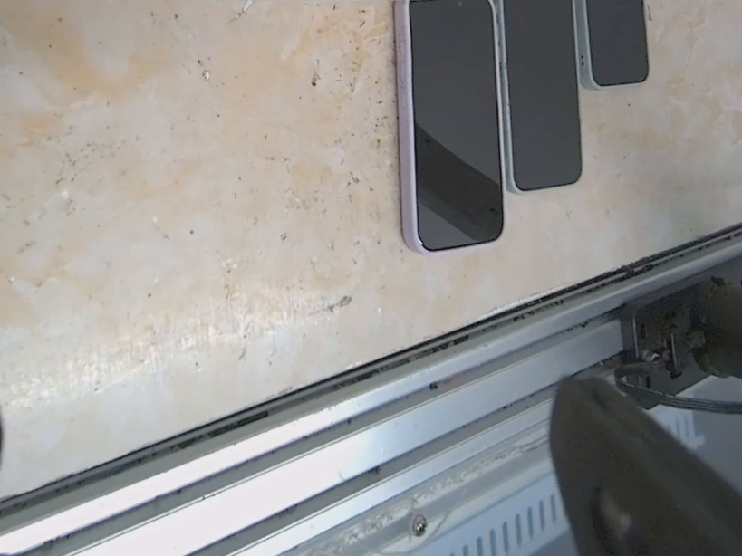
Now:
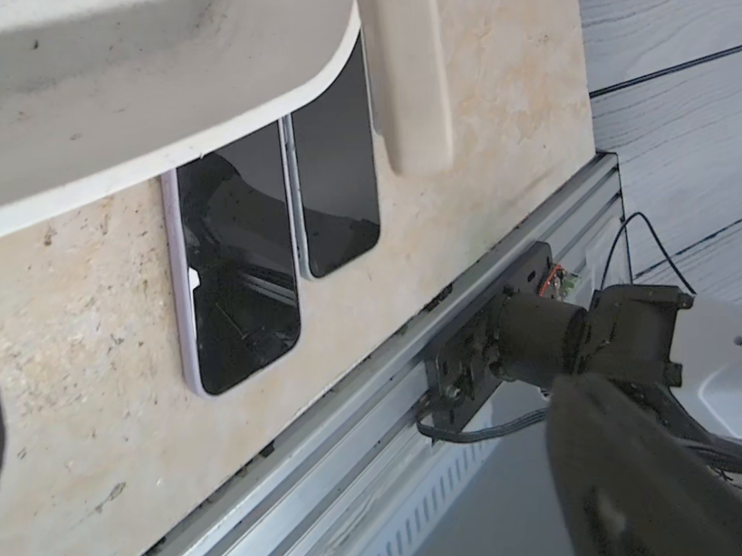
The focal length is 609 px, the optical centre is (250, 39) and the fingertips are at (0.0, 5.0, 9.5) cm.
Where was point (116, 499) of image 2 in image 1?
[344, 307]
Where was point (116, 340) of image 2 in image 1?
[353, 179]
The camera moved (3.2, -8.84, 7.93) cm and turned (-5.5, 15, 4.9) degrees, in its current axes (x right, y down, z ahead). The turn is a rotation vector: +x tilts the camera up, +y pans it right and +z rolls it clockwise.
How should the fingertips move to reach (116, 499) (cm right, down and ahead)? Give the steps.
Match in image 1: (344, 307)
Lens distortion: small
Without the rotation = (344, 307) rotated by (5.5, -15, -4.9) degrees = (202, 236)
Parallax in y = 236 - 499 = -263 px
Pixels from centre = 236 - 39 = 197 px
Depth = (focal length × move down - pixels from centre × move ahead) / parallax = (609 × (-8.84) - 197 × 7.93) / (-263) = (-5383.56 - 1562.21) / (-263) = -6945.77 / (-263) = 26.4 cm
Right of the camera ≈ -5.9 cm
Down from the camera ≈ 18.7 cm
From the fingertips = (right, down, depth) - fingertips = (-5.9, 18.7, 26.4) - (0.0, 5.0, 9.5) = (-5.9, 13.7, 16.9) cm
If I closed now, would that point be between the fingertips? no
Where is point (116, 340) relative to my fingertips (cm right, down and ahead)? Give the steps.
Match in image 1: (353, 179)
Lens distortion: small
Without the rotation = (353, 179) rotated by (5.5, -15, -4.9) degrees = (201, 115)
Parallax in y = 115 - 340 = -225 px
Pixels from centre = 115 - 39 = 76 px
Depth = (focal length × move down - pixels from centre × move ahead) / parallax = (609 × (-8.84) - 76 × 7.93) / (-225) = (-5383.56 - 602.68) / (-225) = -5986.24 / (-225) = 26.6 cm
Right of the camera ≈ -5.9 cm
Down from the camera ≈ 12.3 cm
From the fingertips = (right, down, depth) - fingertips = (-5.9, 12.3, 26.6) - (0.0, 5.0, 9.5) = (-5.9, 7.3, 17.1) cm
If I closed now, would that point be between the fingertips? no
